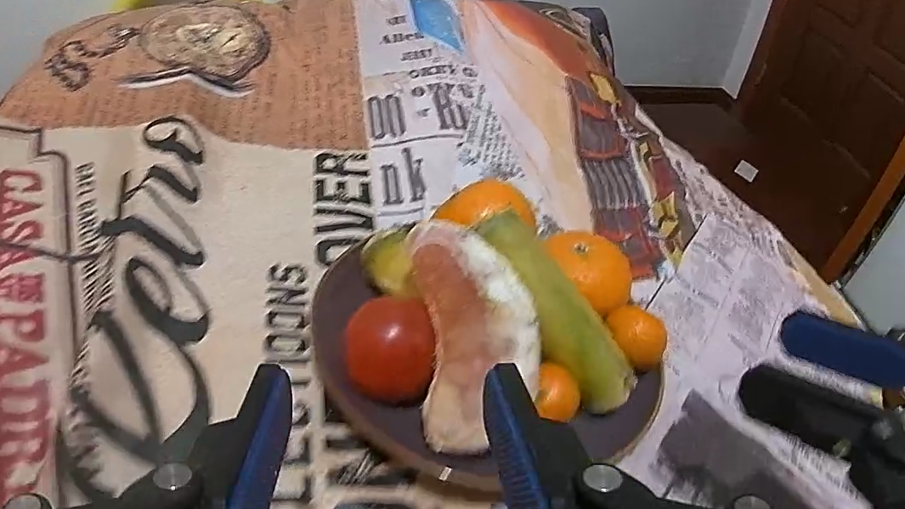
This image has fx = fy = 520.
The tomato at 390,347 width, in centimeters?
4.1cm or so.
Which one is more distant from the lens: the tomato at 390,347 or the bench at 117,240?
That would be the bench.
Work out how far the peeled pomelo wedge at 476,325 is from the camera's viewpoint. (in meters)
It's 0.219m away.
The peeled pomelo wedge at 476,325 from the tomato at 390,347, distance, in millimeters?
38mm or so.
